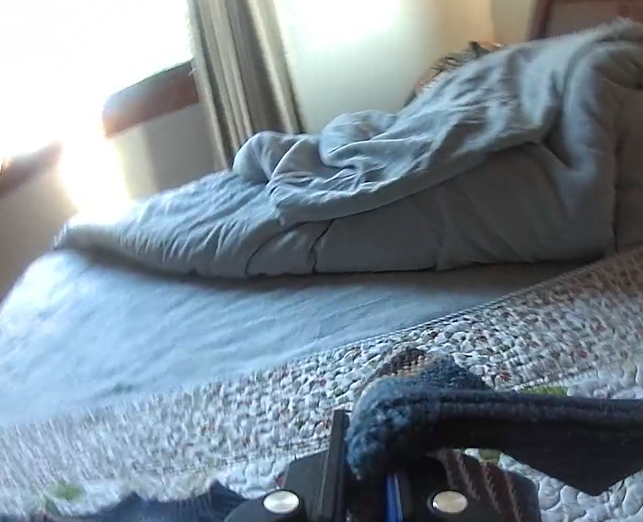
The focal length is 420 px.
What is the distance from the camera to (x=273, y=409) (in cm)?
45.5

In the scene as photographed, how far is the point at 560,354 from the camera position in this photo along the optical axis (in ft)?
1.29

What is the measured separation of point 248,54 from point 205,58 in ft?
0.57

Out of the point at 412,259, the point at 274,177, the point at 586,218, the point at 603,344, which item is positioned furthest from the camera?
the point at 274,177

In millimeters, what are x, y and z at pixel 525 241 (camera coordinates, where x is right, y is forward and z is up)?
(291, 545, 36)

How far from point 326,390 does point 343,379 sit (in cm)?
2.4

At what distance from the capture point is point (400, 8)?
1.56 m

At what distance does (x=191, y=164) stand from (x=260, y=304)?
132.4 centimetres

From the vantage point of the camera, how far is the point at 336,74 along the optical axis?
163.0cm

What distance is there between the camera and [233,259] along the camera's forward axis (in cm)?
79.9

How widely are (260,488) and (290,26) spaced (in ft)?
5.44

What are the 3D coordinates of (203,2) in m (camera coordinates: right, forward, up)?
(-0.495, 1.391, 1.061)

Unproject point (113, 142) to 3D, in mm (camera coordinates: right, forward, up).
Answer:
(-991, 1743, 589)

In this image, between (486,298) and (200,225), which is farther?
(200,225)

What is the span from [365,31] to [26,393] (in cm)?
172.2

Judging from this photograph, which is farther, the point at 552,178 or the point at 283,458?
the point at 552,178

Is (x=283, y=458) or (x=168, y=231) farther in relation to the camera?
(x=168, y=231)

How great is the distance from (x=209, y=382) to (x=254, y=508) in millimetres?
505

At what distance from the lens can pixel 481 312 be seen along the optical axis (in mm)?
493

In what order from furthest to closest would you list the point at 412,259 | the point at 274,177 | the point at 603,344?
the point at 274,177 → the point at 412,259 → the point at 603,344

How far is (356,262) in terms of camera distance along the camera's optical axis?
686mm

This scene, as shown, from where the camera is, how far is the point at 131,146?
175.8 cm

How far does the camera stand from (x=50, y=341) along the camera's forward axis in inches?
31.45
